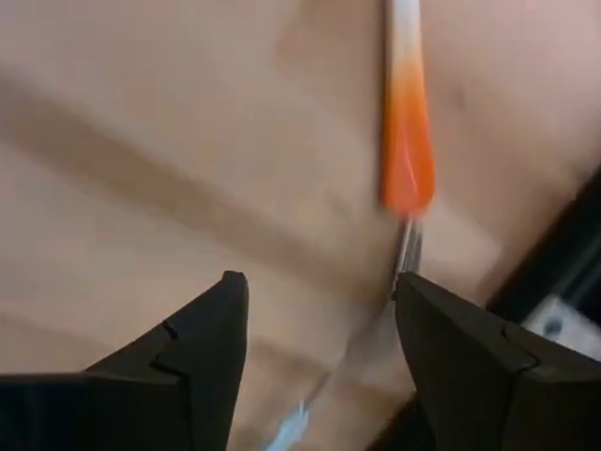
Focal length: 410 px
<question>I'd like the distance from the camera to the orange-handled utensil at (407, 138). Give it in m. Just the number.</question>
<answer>0.149</answer>
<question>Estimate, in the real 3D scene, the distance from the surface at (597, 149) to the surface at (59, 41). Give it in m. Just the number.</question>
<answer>0.220</answer>
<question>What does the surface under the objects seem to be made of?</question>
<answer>Probably wood</answer>
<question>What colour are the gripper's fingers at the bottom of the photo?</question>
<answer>Black</answer>
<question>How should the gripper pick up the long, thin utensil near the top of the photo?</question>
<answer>Close the jaws gently across its handle</answer>
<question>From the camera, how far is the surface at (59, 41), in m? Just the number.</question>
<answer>0.112</answer>
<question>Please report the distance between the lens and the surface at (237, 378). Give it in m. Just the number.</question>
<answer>0.091</answer>
